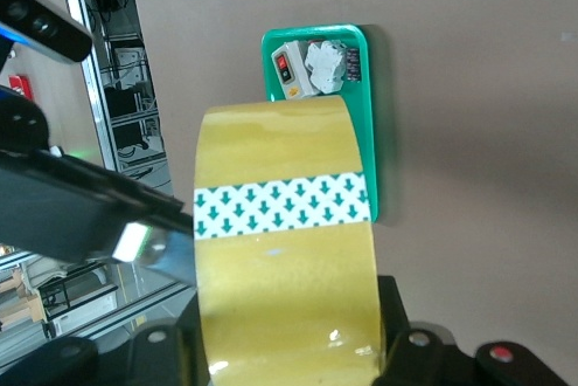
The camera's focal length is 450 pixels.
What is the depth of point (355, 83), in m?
0.726
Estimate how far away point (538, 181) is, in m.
0.564
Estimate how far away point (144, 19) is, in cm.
125.3
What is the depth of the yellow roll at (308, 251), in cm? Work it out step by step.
True span ≈ 5.2 cm
Endpoints: (196, 262), (372, 245)
Span in pixels = √((372 - 196)² + (262 - 245)²) = 177 px
Distance from the camera = focal length × true span / span in pixels = 450 × 5.2 / 177 = 13.2 cm
